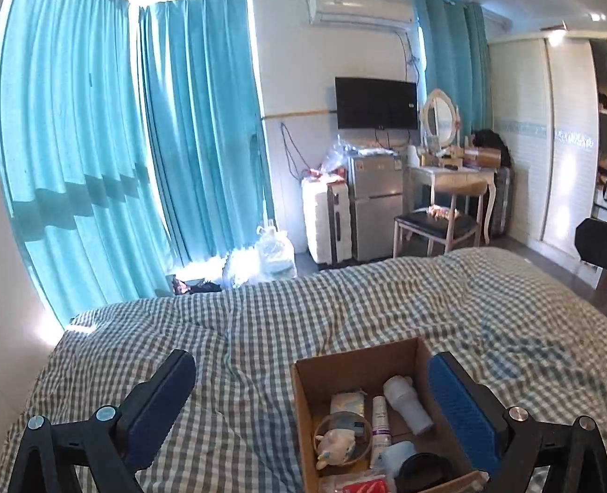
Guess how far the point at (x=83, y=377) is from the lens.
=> around 40.3cm
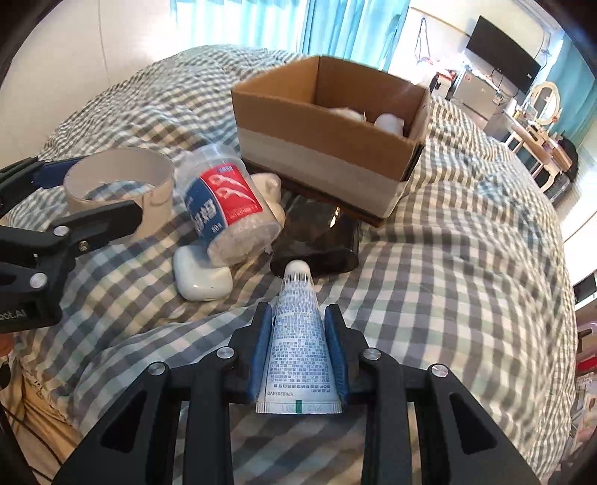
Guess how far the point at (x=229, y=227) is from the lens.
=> around 14.7cm
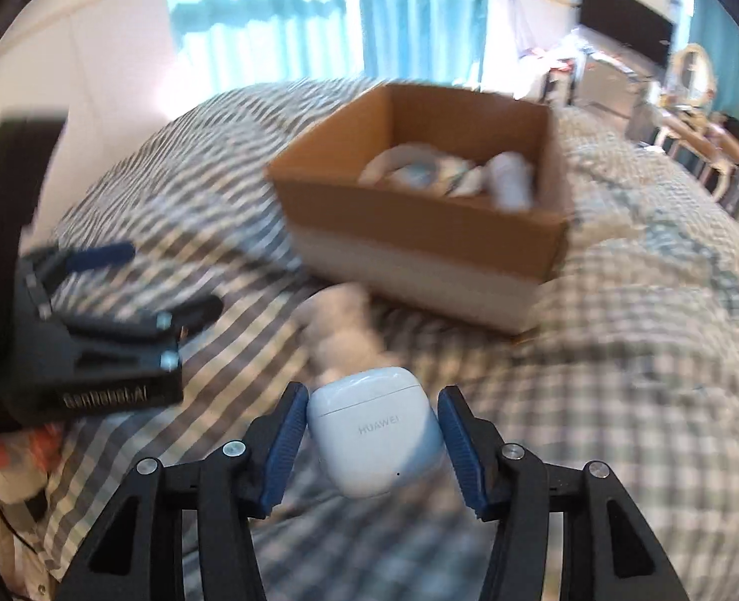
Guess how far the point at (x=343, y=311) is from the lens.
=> around 19.4cm
